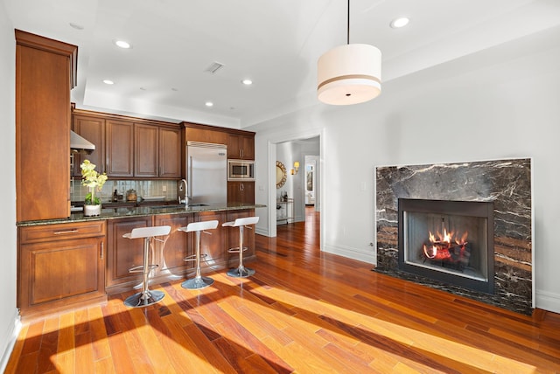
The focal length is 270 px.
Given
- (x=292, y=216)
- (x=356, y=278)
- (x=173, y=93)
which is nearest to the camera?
(x=356, y=278)

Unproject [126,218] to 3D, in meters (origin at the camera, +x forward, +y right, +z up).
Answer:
(3.05, -1.74, -0.36)

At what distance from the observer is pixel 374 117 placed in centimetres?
409

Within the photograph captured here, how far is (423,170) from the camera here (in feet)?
11.4

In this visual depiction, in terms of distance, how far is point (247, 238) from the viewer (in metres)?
4.22

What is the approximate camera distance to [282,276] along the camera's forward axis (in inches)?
141

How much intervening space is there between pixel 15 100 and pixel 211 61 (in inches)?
75.5

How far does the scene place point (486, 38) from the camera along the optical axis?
2.48m

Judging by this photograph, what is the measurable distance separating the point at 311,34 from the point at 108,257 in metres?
3.20

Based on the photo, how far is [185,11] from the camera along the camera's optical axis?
233 cm

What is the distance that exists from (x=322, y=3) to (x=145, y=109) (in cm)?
381

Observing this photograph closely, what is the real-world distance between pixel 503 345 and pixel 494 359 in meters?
0.26

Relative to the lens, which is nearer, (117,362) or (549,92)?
(117,362)

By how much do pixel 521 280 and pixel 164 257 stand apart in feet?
13.0

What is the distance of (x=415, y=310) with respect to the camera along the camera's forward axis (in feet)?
8.72

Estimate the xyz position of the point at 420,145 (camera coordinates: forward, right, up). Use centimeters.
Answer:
(358, 187, 55)

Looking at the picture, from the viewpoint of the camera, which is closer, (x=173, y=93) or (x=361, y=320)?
(x=361, y=320)

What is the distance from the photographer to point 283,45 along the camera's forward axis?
292 centimetres

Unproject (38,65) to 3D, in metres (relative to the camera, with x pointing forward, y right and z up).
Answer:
(2.49, -2.24, 1.13)

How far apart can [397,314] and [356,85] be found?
7.07 ft

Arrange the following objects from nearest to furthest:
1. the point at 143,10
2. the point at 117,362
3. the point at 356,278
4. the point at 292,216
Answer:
the point at 117,362 → the point at 143,10 → the point at 356,278 → the point at 292,216

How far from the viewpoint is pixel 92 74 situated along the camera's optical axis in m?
3.65

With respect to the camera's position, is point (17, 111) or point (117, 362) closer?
point (117, 362)
